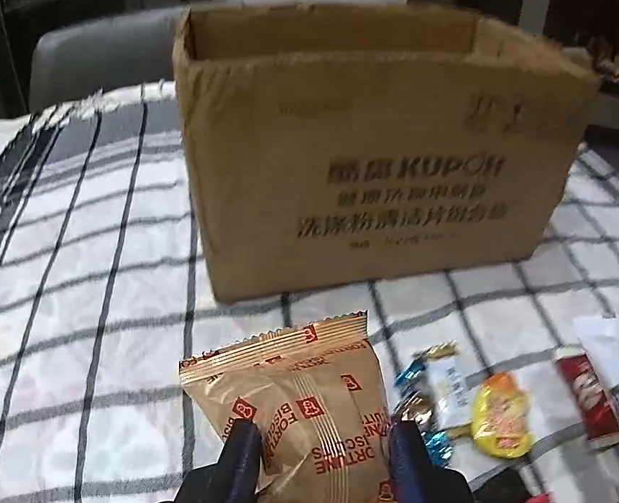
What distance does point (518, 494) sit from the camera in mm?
172

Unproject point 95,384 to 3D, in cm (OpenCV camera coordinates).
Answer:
(-12.4, 7.2, 22.6)

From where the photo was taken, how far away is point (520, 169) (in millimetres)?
238

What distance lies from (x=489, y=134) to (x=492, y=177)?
0.03m

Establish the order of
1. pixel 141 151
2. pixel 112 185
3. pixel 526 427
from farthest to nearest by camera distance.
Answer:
pixel 141 151
pixel 112 185
pixel 526 427

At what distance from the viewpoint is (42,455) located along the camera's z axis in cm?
19.0

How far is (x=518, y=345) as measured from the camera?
0.25 metres

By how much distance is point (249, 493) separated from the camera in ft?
0.29

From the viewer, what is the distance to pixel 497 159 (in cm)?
23.1

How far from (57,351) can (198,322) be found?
3.77 inches

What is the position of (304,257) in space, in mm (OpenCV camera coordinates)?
(-3, 3, 255)

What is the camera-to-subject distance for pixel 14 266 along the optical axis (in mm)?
302

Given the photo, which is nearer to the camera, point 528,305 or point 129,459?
point 129,459

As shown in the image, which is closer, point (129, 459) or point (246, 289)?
point (129, 459)

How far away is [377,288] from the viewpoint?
0.928ft

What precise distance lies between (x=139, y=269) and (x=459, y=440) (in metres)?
0.23

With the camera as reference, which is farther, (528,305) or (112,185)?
(112,185)

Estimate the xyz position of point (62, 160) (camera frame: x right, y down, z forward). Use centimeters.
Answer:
(-27.2, -11.0, 43.1)

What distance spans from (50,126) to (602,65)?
2.52 m

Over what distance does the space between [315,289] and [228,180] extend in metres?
0.10

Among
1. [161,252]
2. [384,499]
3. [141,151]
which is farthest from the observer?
[141,151]

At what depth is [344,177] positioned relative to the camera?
8.70 inches

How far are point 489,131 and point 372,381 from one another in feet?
0.52
